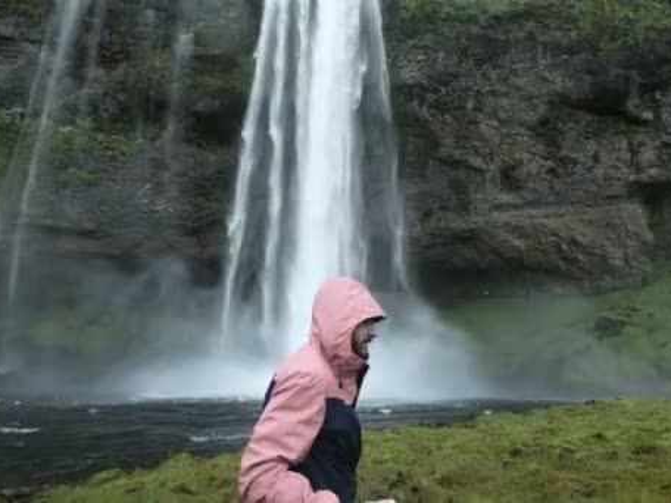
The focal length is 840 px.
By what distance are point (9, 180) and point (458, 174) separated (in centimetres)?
1722

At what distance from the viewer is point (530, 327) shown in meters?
31.8

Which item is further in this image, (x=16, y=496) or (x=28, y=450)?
(x=28, y=450)

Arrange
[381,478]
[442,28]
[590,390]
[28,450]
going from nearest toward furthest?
[381,478], [28,450], [590,390], [442,28]

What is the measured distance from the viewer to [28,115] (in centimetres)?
3203

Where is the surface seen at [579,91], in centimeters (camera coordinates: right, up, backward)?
(942, 618, -3293)

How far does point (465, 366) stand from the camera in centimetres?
3036

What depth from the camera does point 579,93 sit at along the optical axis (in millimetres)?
32933

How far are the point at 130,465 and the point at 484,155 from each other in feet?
78.9

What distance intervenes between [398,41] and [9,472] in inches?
954

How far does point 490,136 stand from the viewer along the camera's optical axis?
33026 mm

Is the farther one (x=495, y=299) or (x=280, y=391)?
(x=495, y=299)

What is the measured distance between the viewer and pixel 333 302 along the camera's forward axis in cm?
352

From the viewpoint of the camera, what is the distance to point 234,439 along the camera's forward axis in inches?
572

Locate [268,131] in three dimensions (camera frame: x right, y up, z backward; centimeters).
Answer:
(-253, 452, -3174)

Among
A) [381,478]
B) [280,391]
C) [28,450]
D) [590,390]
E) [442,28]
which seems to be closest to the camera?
[280,391]

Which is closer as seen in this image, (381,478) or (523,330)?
(381,478)

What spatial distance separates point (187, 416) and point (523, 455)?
990cm

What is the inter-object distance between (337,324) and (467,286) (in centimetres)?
3183

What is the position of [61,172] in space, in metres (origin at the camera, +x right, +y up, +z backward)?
(-10.34, 2.97, -31.50)

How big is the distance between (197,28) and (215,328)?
455 inches

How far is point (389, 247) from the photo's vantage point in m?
33.6

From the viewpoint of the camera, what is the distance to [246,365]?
29783mm
